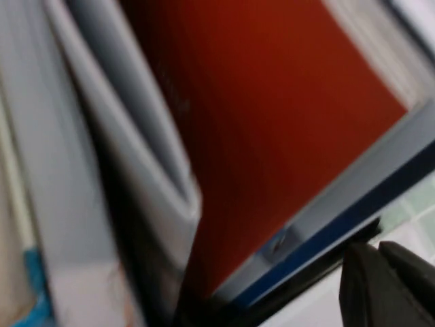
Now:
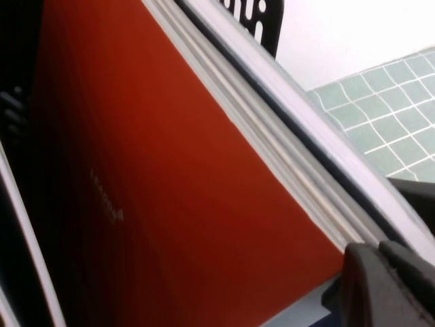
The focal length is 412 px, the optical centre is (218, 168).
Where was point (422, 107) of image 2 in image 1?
out of view
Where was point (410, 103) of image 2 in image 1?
out of view
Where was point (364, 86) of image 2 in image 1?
out of view
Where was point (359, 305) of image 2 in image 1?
on the gripper
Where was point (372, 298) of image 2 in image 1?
on the gripper
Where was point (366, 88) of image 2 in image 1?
out of view
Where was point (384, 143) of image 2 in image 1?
out of view
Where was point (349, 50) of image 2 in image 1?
out of view
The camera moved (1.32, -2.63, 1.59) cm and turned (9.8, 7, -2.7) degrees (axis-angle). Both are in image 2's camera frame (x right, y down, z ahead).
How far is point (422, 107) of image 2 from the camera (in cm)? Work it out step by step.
Match in image 1: out of view, so can't triangulate
Estimated depth ≈ 66.9 cm
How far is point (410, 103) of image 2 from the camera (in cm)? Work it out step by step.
Match in image 1: out of view, so can't triangulate
Estimated depth ≈ 66.8 cm
